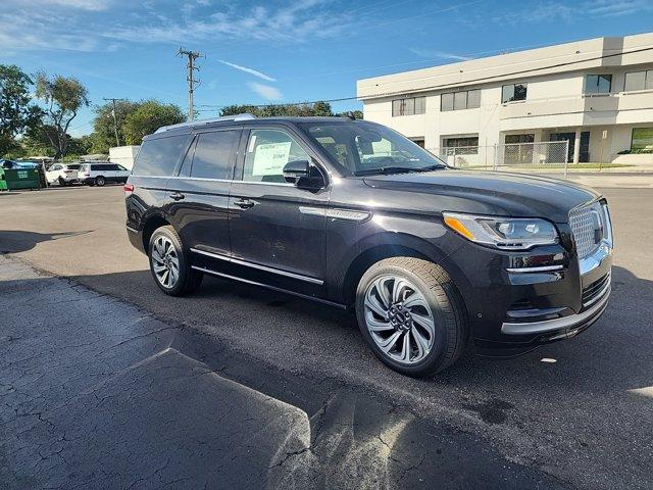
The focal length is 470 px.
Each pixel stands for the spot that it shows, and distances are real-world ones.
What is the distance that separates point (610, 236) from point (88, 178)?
113 feet

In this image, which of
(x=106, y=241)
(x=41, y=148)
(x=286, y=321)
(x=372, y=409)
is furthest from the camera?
(x=41, y=148)

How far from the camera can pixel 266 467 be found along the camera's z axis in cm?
247

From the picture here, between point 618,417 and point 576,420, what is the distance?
256 millimetres

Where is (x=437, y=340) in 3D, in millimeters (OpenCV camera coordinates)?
(734, 633, 3102)

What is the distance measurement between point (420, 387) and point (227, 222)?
2.39 metres

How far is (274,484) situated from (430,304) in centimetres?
146

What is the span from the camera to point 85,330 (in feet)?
14.8

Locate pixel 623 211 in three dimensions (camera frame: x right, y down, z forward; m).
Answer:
(7.07, -0.79, 11.11)

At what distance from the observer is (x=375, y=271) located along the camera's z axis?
3.40 metres

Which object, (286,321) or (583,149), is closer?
(286,321)

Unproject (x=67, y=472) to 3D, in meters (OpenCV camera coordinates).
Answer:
(-1.37, 1.20, 2.47)

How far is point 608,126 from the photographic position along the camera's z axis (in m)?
34.9

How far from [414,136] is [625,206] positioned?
3146 cm

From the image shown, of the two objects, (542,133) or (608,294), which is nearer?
(608,294)

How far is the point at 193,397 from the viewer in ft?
10.5

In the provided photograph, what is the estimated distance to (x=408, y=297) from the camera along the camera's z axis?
3279 millimetres

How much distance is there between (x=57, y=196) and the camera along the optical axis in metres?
22.8

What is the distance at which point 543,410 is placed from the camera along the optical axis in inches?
115

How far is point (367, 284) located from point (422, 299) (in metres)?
0.45

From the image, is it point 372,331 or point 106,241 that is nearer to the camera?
point 372,331

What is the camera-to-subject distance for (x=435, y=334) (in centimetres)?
311

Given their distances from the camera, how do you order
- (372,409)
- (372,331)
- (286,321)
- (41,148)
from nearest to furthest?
(372,409), (372,331), (286,321), (41,148)
